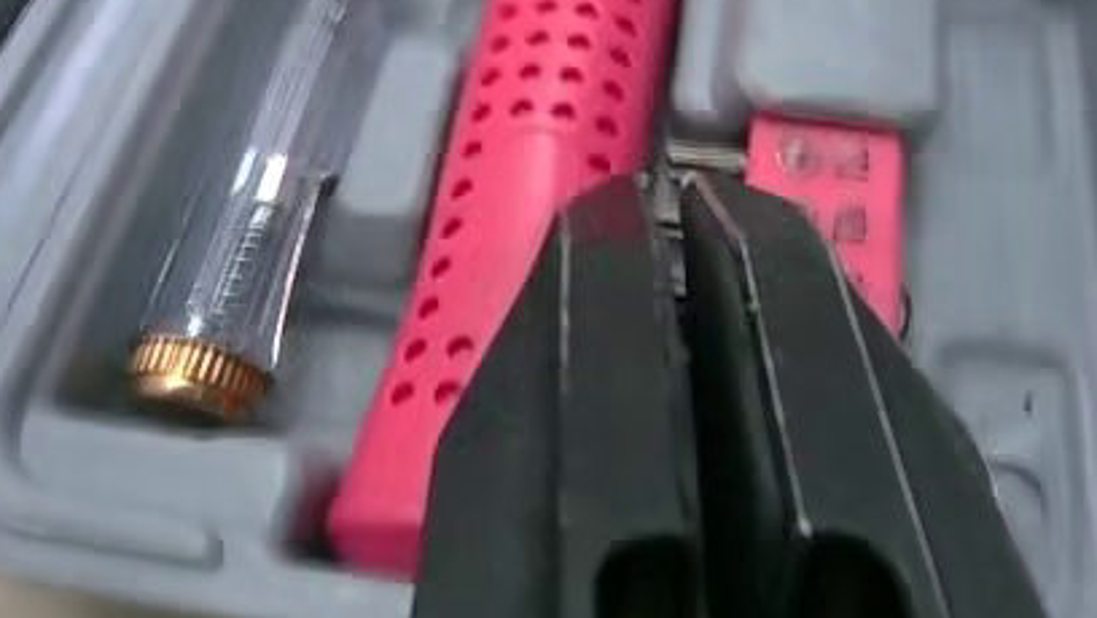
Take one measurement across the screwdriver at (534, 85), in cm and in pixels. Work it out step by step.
True size ≈ 2.1 cm
Endpoints: (469, 65), (651, 121)
Apparent size = √((651 − 469)² + (121 − 65)²) = 190 px
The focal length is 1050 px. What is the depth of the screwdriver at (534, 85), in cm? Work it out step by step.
Depth = focal length × true size ÷ apparent size = 1050 × 2.1 ÷ 190 = 11.6 cm
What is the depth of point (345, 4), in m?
0.131
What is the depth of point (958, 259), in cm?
11.8
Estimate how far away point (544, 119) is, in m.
0.109
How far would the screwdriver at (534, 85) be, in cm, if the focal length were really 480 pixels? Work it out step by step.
Depth = focal length × true size ÷ apparent size = 480 × 2.1 ÷ 190 = 5.3 cm
